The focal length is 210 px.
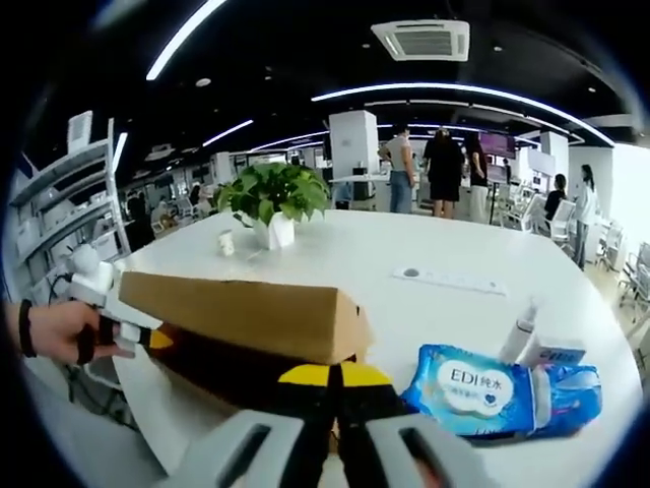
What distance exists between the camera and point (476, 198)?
2211 mm

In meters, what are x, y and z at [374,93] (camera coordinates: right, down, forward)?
(0.937, -3.918, 3.764)

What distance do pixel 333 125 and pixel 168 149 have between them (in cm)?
462.6

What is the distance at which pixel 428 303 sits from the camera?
38.8cm

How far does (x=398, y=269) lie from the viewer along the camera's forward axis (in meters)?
0.521

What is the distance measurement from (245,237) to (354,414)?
0.932 m

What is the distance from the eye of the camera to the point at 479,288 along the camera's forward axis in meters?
0.406

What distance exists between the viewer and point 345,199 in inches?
171.05

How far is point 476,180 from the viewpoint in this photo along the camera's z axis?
2127 millimetres

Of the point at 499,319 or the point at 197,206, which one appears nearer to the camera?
the point at 499,319

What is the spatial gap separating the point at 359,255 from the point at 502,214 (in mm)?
2983

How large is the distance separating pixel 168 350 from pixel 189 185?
6.513m

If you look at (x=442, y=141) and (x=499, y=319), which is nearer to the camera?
(x=499, y=319)

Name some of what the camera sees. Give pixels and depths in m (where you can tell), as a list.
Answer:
- small white bottle (520, 330)
- blue wipes pack (488, 391): 0.165 m
- shoe box (244, 320)
- power strip (449, 280): 0.454 m

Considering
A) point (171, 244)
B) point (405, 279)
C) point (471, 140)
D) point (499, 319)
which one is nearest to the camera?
point (499, 319)

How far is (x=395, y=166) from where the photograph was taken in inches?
98.40

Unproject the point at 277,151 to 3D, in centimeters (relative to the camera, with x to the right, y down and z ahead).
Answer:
(-168.4, -329.2, 566.2)

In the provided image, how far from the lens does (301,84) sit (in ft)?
9.995
